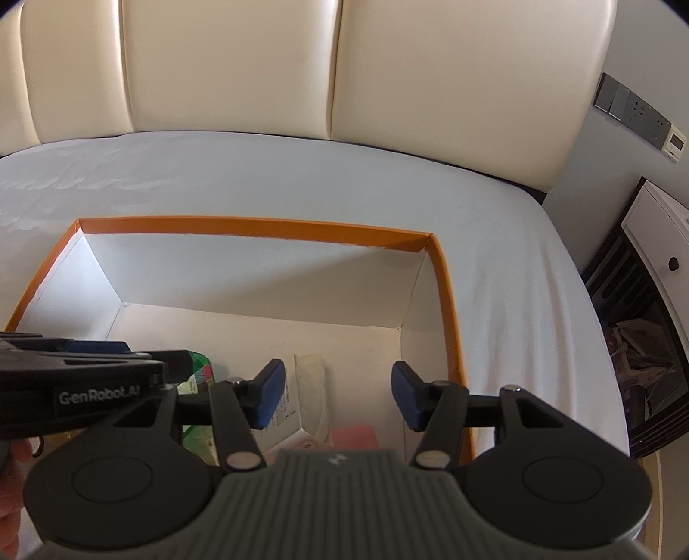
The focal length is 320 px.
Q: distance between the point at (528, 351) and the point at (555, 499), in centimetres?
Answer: I'd say 29.3 centimetres.
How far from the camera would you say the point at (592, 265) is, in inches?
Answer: Its depth is about 27.9 inches.
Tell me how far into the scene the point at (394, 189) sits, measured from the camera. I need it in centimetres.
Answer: It's 46.5 centimetres away.
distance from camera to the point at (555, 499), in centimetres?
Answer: Looks like 3.9 centimetres.
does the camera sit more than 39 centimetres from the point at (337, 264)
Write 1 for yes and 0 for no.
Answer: 0
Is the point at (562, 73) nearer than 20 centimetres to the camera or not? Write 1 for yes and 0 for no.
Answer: 0
